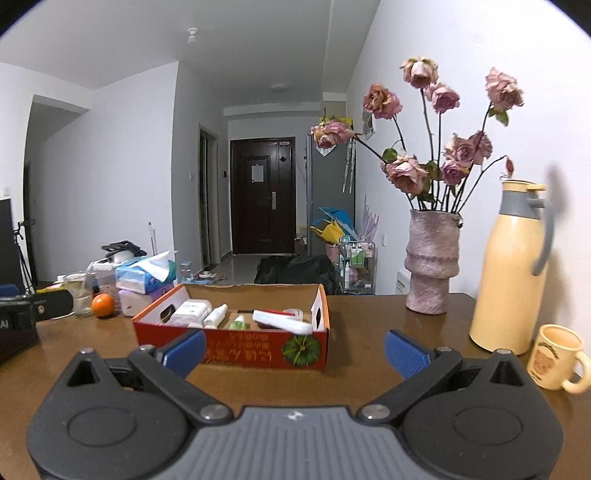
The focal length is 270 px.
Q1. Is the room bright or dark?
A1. Bright

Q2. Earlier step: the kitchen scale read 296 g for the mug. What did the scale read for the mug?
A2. 296 g

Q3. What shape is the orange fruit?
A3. Round

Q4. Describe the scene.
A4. A brown table in a white-walled home holds an open cardboard box of small items, a vase of dried-looking pink flowers, a pale yellow jug and a matching mug. Tissues, an orange fruit and other clutter sit to the left, and a dark door is visible in the background. Black gripper parts with blue pads fill the bottom of the view.

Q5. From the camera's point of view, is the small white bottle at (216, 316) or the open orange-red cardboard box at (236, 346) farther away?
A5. the small white bottle

